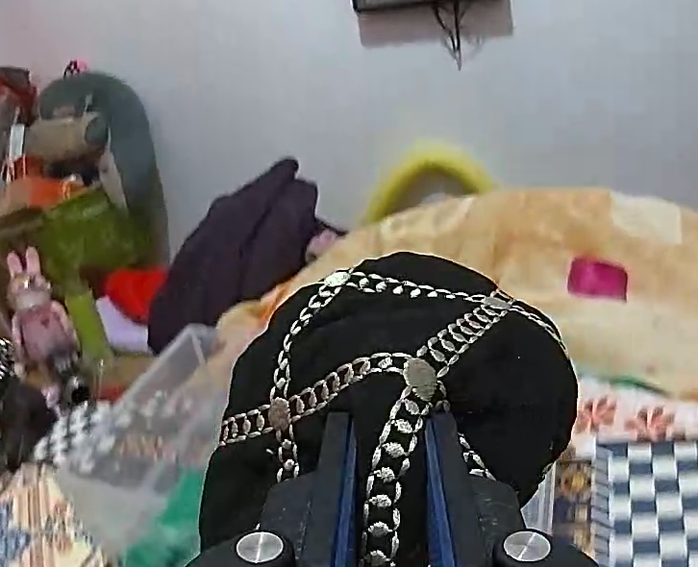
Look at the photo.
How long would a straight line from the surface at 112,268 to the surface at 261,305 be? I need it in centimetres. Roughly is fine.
Roughly 105 centimetres.
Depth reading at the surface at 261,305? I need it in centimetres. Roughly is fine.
It's 91 centimetres away.
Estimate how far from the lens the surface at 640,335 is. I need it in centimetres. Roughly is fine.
Its depth is about 64 centimetres.
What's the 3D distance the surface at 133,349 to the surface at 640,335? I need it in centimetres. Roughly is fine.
roughly 97 centimetres
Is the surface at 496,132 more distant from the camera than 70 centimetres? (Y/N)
Y
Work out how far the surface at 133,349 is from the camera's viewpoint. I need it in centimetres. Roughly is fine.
Close to 119 centimetres.
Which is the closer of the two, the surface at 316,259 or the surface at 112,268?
The surface at 316,259.
